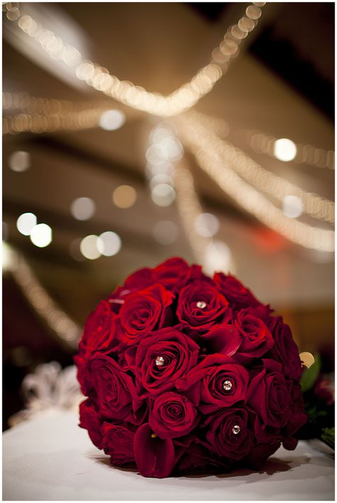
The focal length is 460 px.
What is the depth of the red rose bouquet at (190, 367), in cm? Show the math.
Endpoints: (77, 367), (303, 368)
Real size ≈ 29.6 cm
Apparent size = √((303 − 77)² + (368 − 367)²) = 226 px
Distance = focal length × real size ÷ apparent size = 460 × 29.6 ÷ 226 = 60.2 cm
